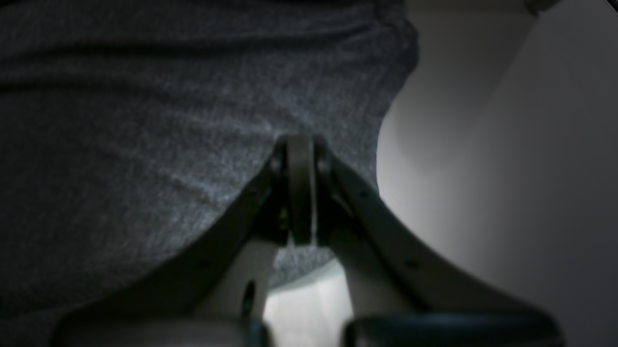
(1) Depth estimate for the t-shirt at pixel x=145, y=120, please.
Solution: 17.4 cm
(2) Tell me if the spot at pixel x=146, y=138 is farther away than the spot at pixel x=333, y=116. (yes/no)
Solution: no
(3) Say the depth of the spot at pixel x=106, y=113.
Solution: 16.9 cm
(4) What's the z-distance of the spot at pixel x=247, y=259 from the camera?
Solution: 6.8 cm
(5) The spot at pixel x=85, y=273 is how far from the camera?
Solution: 14.9 cm
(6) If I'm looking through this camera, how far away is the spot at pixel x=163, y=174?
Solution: 17.0 cm
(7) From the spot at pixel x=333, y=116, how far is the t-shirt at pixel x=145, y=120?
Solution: 13.4 cm
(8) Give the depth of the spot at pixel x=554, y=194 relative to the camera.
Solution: 26.8 cm
